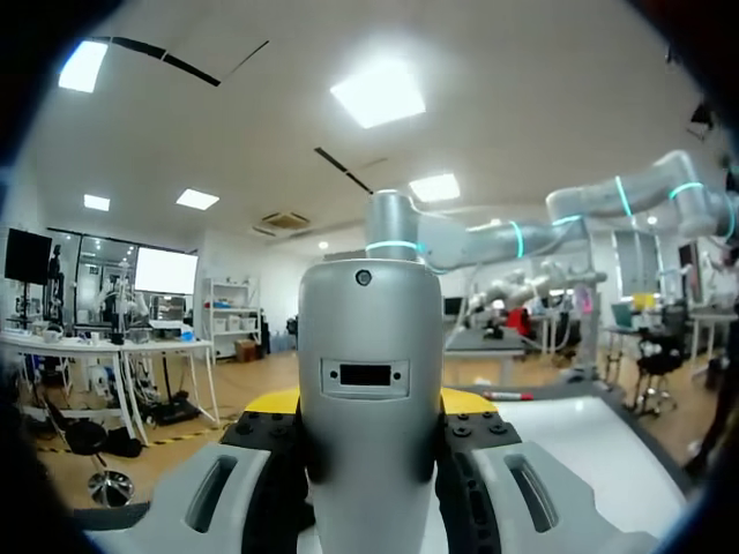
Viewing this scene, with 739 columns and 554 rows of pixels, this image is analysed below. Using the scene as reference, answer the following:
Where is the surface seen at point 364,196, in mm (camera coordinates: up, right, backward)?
(1330, -165, -3483)

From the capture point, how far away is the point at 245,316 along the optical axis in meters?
4.530

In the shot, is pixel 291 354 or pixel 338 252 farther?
pixel 338 252

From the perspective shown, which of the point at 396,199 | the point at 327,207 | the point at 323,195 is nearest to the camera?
the point at 396,199

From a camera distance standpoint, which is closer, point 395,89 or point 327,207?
point 395,89

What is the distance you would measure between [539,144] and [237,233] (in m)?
5.406

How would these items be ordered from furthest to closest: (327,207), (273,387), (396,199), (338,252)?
1. (338,252)
2. (327,207)
3. (273,387)
4. (396,199)

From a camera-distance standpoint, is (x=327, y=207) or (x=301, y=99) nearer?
(x=301, y=99)

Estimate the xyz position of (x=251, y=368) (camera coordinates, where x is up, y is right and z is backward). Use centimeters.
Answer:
(-136.7, -204.7, -350.4)

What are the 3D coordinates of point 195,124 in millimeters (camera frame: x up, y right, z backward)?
(1517, -1681, -1432)

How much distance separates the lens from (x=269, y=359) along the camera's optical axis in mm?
4261

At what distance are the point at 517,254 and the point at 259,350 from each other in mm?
4815

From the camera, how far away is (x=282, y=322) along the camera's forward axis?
529.3 centimetres

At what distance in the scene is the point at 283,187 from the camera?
2995 mm

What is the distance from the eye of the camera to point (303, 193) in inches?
127.08

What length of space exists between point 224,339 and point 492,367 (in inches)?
183.25

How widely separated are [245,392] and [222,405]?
488 millimetres

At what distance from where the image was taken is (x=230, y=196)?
2981mm

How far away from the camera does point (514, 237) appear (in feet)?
1.628

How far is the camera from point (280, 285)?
5318 millimetres

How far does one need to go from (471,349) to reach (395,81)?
6.360 ft

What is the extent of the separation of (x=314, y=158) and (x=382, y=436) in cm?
286.9

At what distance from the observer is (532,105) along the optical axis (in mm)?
1371
